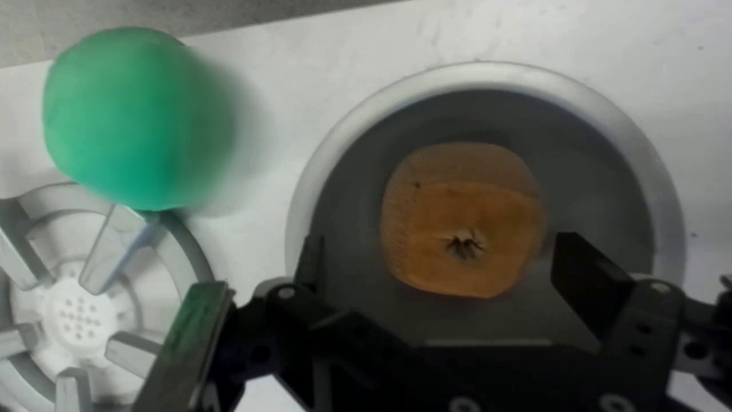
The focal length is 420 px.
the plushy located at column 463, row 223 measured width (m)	0.068
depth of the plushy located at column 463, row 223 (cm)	17.0
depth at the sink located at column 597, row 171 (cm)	16.9
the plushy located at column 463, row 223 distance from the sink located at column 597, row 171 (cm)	5.8
